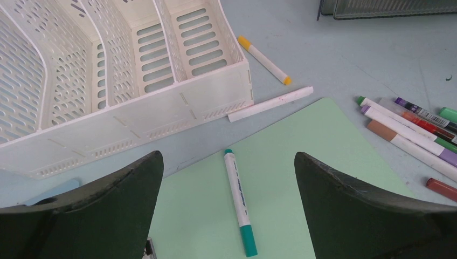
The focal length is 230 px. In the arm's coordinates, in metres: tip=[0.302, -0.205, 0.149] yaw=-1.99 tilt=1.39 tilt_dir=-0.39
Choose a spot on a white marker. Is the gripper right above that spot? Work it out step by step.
White marker: at (303, 91)
Going straight down, the gripper lands at: (246, 201)
Offset right in the picture: about 0.085 m
Offset up in the picture: about 0.141 m
Picture right, in the arm's axes = (cos(yaw), sin(yaw)) = (cos(-1.99), sin(-1.99)) = (-0.407, -0.913)
Picture up, in the arm's axes = (-sin(yaw), cos(yaw)) = (0.913, -0.407)
Move = offset right * picture right + offset up * picture up = 0.085 * (-0.407, -0.913) + 0.141 * (0.913, -0.407) = (0.094, -0.135) m
Goal = tip + move = (0.302, -0.205) + (0.094, -0.135) = (0.396, -0.340) m
Distance to move = sqrt(0.094^2 + (-0.135)^2) = 0.165 m
Lined up (within 0.02 m)? 0.165 >= 0.02, so no
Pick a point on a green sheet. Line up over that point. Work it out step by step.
Green sheet: at (194, 232)
Going straight down, the gripper lands at: (246, 201)
Offset right in the picture: about -0.061 m
Offset up in the picture: about -0.030 m
Picture right, in the arm's axes = (cos(yaw), sin(yaw)) = (cos(-1.99), sin(-1.99)) = (-0.407, -0.913)
Picture up, in the arm's axes = (-sin(yaw), cos(yaw)) = (0.913, -0.407)
Move = offset right * picture right + offset up * picture up = -0.061 * (-0.407, -0.913) + (-0.030) * (0.913, -0.407) = (-0.003, 0.068) m
Goal = tip + move = (0.302, -0.205) + (-0.003, 0.068) = (0.299, -0.137) m
Distance to move = sqrt((-0.003)^2 + 0.068^2) = 0.068 m
Lined up to begin with (within 0.02 m)? 0.068 >= 0.02, so no
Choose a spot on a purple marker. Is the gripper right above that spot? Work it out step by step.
Purple marker: at (438, 121)
Going straight down, the gripper lands at: (246, 201)
Offset right in the picture: about 0.232 m
Offset up in the picture: about 0.082 m
Picture right, in the arm's axes = (cos(yaw), sin(yaw)) = (cos(-1.99), sin(-1.99)) = (-0.407, -0.913)
Picture up, in the arm's axes = (-sin(yaw), cos(yaw)) = (0.913, -0.407)
Move = offset right * picture right + offset up * picture up = 0.232 * (-0.407, -0.913) + 0.082 * (0.913, -0.407) = (-0.020, -0.245) m
Goal = tip + move = (0.302, -0.205) + (-0.020, -0.245) = (0.282, -0.450) m
Distance to move = sqrt((-0.020)^2 + (-0.245)^2) = 0.246 m
Lined up (within 0.02 m)? 0.246 >= 0.02, so no
